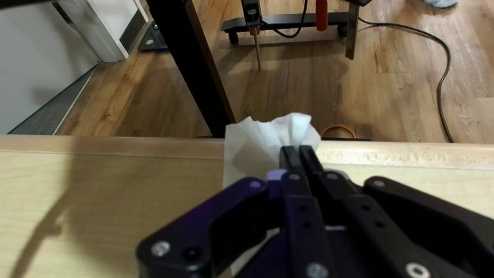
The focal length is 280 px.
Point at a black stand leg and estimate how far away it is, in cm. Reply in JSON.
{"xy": [174, 14], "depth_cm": 58.4}
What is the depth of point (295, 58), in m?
1.37
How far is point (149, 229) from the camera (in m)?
0.17
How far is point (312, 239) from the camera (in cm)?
8.1
